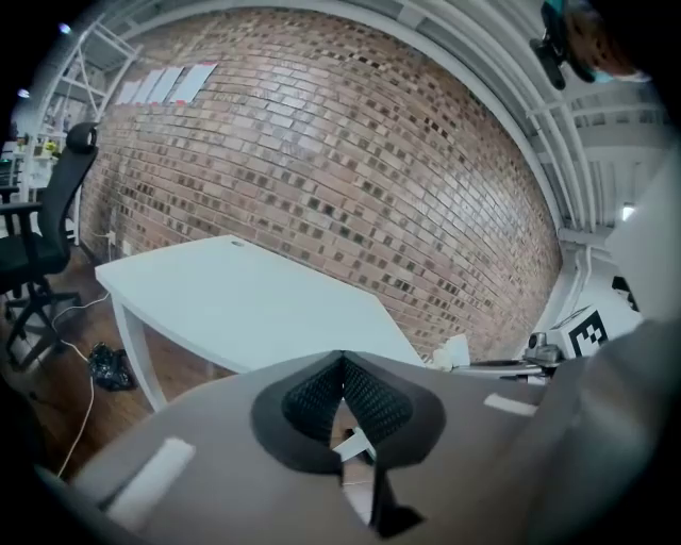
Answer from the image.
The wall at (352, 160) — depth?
From where the picture was taken, the wall at (352, 160) is about 657 mm away.
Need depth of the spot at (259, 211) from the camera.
The spot at (259, 211) has a depth from the camera of 672 mm.
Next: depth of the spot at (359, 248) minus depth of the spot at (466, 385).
How much farther the spot at (359, 248) is than the spot at (466, 385) from the camera: 734 mm.
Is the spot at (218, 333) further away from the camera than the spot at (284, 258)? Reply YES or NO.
NO
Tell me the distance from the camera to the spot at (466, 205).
The depth of the spot at (466, 205) is 784 mm.
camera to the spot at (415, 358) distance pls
The spot at (415, 358) is at a depth of 414 mm.
